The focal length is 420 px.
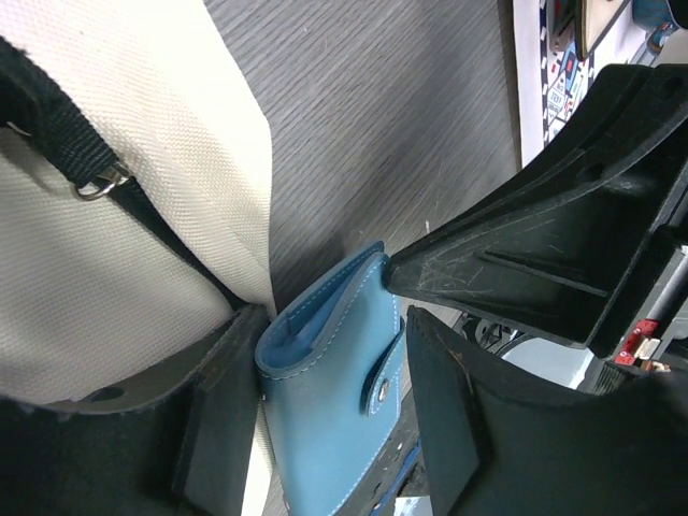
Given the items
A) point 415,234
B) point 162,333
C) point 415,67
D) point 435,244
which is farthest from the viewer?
point 415,234

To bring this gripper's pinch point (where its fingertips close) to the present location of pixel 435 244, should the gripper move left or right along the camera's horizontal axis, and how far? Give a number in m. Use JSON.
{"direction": "right", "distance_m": 0.037}

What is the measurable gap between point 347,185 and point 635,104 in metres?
0.103

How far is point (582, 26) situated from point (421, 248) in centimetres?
18.4

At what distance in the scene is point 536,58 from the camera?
250mm

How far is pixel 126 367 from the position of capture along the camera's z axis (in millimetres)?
123

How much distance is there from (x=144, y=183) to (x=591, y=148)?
0.466 feet

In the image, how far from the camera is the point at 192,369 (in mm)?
87

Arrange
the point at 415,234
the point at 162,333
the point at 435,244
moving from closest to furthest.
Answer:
the point at 162,333, the point at 435,244, the point at 415,234

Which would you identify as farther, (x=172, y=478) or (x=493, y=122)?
(x=493, y=122)

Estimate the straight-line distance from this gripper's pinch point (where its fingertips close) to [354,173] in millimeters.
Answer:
59

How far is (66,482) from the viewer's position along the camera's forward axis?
0.150ft

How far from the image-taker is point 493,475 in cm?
6.7

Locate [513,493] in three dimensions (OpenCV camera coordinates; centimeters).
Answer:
(2.6, 3.6, 6.4)

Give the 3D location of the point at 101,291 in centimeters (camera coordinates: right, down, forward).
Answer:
(-6.6, 0.8, 11.3)

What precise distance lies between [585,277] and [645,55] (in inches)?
14.48

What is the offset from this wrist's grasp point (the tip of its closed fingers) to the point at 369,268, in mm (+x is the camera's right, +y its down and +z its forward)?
(12, -15, 5)

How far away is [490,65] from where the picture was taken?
0.723 feet

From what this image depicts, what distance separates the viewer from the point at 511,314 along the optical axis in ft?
0.539

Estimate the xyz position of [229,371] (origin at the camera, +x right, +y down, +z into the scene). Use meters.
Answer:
(-0.027, 0.026, 0.097)

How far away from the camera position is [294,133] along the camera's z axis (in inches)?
5.69

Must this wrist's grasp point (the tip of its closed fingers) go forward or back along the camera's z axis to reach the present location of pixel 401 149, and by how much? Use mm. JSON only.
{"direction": "forward", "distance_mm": 41}

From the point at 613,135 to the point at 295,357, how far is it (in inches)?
5.00

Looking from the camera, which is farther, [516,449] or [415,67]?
[415,67]

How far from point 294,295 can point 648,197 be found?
0.425 ft

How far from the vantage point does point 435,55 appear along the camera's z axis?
0.186m
